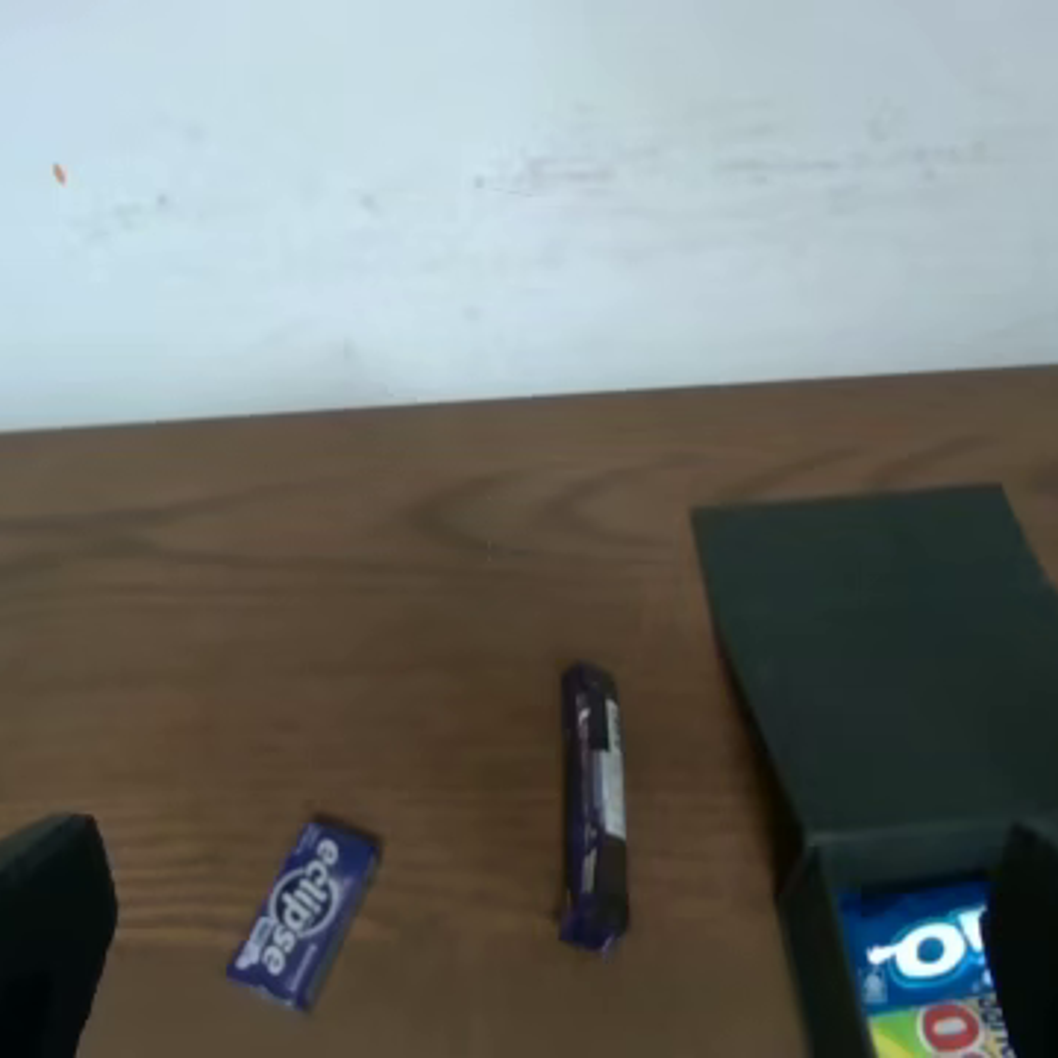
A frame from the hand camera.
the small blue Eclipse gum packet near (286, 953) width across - 39 mm
